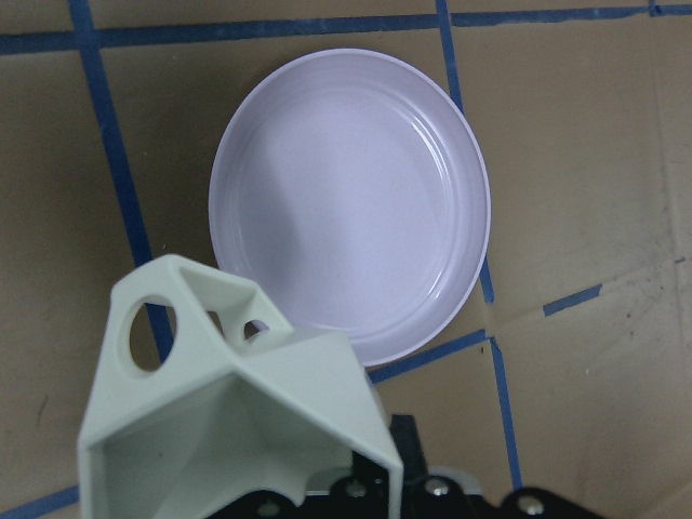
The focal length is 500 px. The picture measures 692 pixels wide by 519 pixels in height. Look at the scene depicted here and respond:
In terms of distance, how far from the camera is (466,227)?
1.193ft

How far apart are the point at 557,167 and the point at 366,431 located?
0.346m

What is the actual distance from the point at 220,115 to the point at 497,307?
9.90 inches

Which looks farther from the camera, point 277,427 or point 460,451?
point 460,451

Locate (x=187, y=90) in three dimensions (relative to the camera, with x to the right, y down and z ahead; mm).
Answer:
(-93, -99, 290)

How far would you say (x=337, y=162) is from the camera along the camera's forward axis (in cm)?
32.9

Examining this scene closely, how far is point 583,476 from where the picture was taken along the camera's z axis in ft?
1.474

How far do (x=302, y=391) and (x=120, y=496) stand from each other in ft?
0.213

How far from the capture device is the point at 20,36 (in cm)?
25.5

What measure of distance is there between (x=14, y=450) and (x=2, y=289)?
86mm

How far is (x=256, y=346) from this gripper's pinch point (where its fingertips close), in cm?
6.9

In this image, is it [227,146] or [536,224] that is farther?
[536,224]

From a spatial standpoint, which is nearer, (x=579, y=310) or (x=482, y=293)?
(x=482, y=293)

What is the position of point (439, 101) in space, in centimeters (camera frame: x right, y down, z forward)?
(6.2, -10.9, 34.1)

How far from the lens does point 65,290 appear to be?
0.889 feet

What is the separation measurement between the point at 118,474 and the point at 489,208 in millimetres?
285

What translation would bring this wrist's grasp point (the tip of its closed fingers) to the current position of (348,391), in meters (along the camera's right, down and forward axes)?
(-0.012, -0.014, 0.006)

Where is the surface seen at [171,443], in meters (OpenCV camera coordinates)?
(-0.058, 0.060, 0.164)

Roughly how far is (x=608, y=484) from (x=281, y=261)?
381 mm

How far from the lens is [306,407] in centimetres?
14.6

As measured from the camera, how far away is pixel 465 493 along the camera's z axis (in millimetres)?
114

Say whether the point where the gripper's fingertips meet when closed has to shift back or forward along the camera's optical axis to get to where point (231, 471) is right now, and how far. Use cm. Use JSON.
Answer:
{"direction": "forward", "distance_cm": 2.6}

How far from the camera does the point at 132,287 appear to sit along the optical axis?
178 millimetres

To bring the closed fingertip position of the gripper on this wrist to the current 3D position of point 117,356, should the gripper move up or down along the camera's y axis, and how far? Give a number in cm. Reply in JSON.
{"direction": "up", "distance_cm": 2.7}

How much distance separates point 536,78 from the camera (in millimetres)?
403

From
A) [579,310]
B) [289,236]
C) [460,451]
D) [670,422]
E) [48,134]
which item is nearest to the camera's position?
[48,134]

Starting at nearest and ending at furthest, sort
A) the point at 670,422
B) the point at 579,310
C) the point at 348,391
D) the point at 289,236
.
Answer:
the point at 348,391, the point at 289,236, the point at 579,310, the point at 670,422
